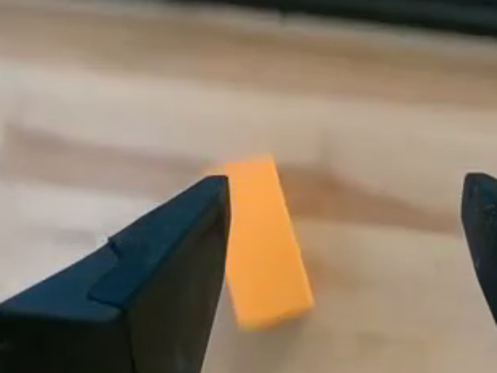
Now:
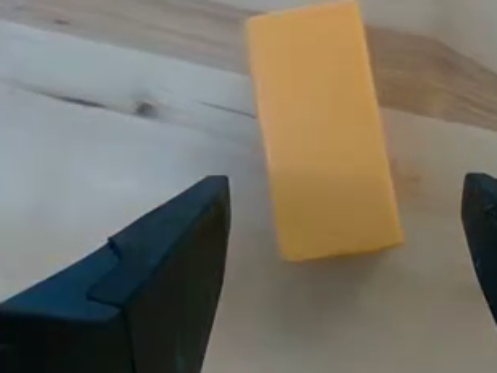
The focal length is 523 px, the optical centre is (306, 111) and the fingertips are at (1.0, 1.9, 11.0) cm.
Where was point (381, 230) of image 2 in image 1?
[301, 298]
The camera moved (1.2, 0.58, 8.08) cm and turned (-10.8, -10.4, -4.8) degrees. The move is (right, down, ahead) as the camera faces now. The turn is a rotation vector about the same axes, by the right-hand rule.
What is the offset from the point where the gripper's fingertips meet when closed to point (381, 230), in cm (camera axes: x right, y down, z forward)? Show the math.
Same point in image 1: (301, 298)
Lens distortion: small
Corrected for the turn = (301, 298) rotated by (10.8, 10.4, 4.8) degrees = (384, 197)
Disparity in y = 197 - 230 = -33 px
Pixels from centre = 197 - 111 = 86 px
Depth = (focal length × move down - pixels from centre × move ahead) / disparity = (523 × 0.58 - 86 × 8.08) / (-33) = (303.34 - 694.88) / (-33) = -391.54 / (-33) = 11.9 cm
Right of the camera = (x - centre x) × depth / focal length = (381 - 306) × 11.9 / 523 = 1.7 cm
Down from the camera = (y - centre y) × depth / focal length = (230 - 111) × 11.9 / 523 = 2.7 cm
Offset = (right, down, depth) - fingertips = (1.7, 2.7, 11.9) - (1.0, 1.9, 11.0) = (0.7, 0.8, 0.9) cm
Between the fingers? maybe
